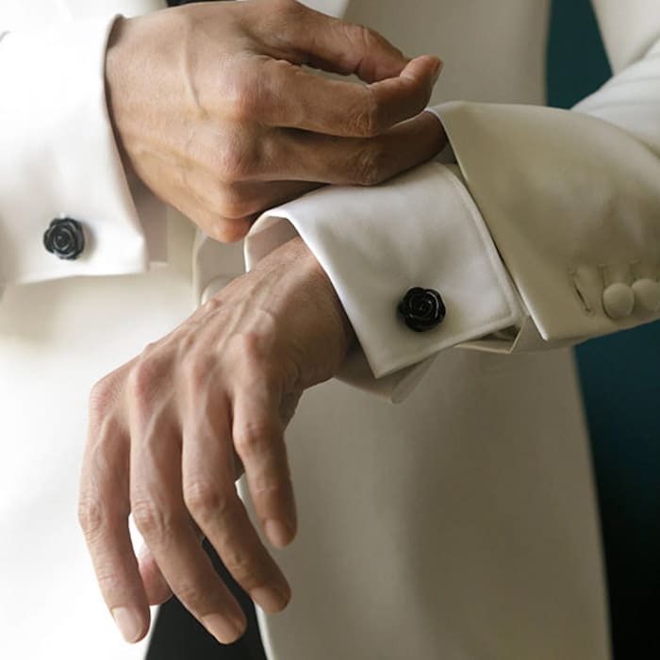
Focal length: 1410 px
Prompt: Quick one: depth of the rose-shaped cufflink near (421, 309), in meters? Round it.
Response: 0.49

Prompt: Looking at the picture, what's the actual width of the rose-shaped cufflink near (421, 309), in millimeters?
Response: 17

